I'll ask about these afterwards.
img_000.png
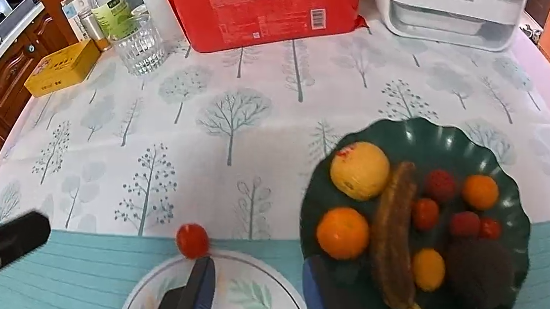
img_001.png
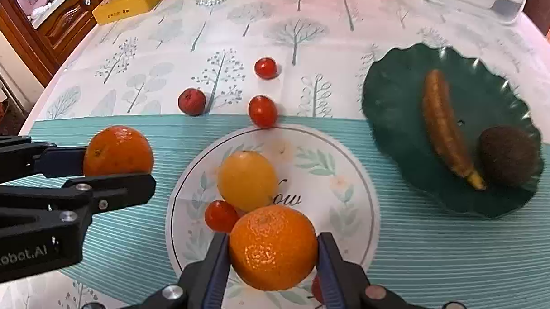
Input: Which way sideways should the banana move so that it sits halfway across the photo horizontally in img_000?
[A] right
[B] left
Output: B
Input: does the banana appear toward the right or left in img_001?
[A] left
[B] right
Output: B
